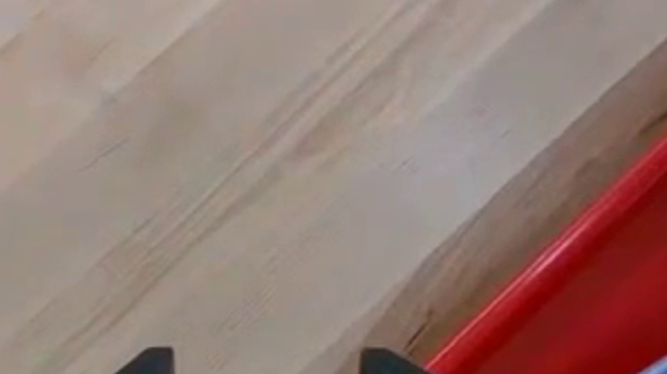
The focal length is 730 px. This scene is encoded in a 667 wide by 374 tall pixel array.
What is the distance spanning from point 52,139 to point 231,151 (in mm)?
73

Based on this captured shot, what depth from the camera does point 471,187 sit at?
1.038 feet

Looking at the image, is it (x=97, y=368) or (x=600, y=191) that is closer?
(x=97, y=368)

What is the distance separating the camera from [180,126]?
0.294 metres

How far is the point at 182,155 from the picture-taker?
0.959 ft

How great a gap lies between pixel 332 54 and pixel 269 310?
0.355 ft

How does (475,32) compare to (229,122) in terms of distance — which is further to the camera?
(475,32)

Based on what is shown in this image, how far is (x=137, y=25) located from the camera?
0.295 metres

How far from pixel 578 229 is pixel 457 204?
47mm

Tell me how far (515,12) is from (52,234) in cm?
21.4

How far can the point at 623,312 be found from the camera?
0.322m

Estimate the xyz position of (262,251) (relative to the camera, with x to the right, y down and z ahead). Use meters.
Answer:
(-0.029, 0.027, 0.295)

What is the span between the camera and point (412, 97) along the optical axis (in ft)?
1.036

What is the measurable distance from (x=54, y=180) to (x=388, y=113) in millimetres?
140

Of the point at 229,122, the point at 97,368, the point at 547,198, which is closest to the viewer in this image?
the point at 97,368

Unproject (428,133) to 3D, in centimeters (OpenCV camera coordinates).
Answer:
(3.8, -2.1, 31.5)

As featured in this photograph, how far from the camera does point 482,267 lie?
313mm

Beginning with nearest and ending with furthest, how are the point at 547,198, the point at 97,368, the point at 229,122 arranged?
the point at 97,368
the point at 229,122
the point at 547,198

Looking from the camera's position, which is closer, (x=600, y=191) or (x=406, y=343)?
(x=406, y=343)

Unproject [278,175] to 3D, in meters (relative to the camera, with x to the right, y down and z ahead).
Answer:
(-0.023, -0.004, 0.300)

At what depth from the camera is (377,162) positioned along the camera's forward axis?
30.9 cm

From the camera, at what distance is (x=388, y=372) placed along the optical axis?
0.096 metres

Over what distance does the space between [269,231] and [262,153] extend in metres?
0.032
